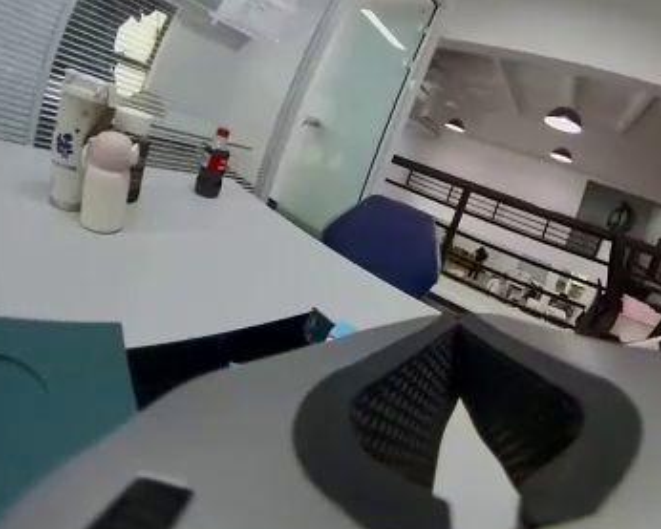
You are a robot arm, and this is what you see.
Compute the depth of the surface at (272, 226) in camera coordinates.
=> 67.6 centimetres.
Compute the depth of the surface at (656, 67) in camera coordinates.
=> 75.3 centimetres.
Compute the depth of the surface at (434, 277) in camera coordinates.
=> 95.8 centimetres.
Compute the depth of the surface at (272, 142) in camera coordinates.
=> 150.7 centimetres.
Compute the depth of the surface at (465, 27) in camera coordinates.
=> 164.1 centimetres.
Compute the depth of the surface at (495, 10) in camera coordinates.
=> 143.1 centimetres.
